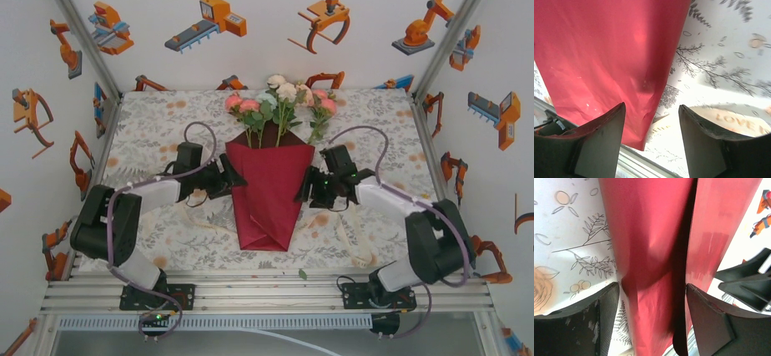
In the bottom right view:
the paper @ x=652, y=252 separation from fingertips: 0.036 m
